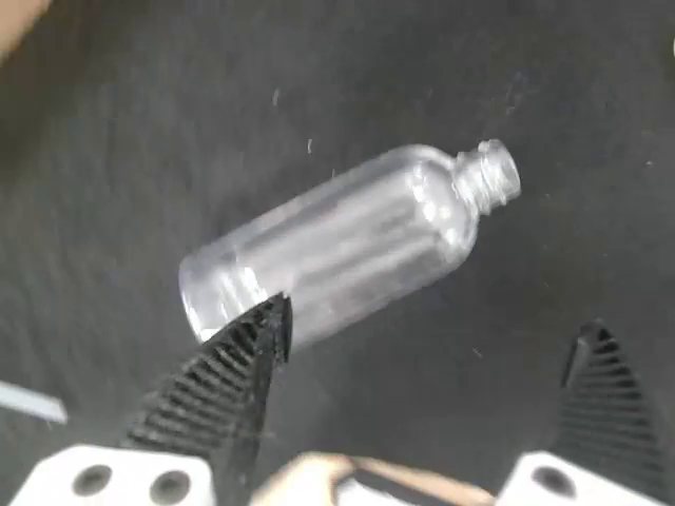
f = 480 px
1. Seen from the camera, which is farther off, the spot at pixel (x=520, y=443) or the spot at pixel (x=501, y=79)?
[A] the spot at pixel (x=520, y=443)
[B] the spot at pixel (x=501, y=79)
A
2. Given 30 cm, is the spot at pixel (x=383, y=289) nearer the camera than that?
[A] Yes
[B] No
A
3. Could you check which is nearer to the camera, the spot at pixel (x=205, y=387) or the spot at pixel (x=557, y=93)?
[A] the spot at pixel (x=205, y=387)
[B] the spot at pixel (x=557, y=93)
A
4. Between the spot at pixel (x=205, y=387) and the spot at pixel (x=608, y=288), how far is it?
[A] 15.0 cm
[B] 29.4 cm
A
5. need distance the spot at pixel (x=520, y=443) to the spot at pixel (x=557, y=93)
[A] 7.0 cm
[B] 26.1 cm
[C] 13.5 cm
C
